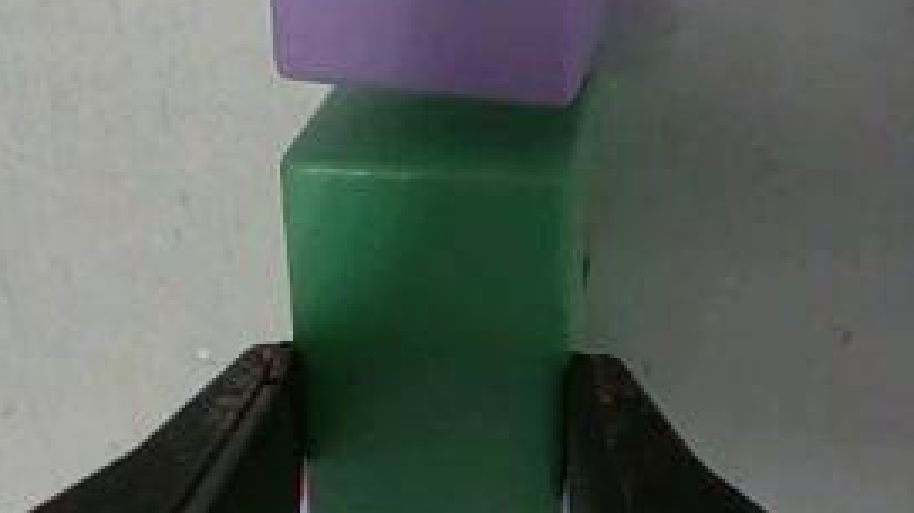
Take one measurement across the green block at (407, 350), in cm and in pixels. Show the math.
True span ≈ 2.8 cm
Opposite edges: (298, 346), (567, 356)
Apparent span = √((567 - 298)² + (356 - 346)²) = 269 px
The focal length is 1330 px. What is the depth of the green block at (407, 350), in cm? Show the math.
Depth = focal length · true span / apparent span = 1330 · 2.8 / 269 = 13.8 cm
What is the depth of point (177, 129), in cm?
16.9
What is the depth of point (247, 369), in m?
0.14
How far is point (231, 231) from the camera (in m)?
0.17
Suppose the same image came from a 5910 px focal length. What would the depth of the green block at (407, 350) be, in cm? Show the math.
Depth = focal length · true span / apparent span = 5910 · 2.8 / 269 = 61.5 cm
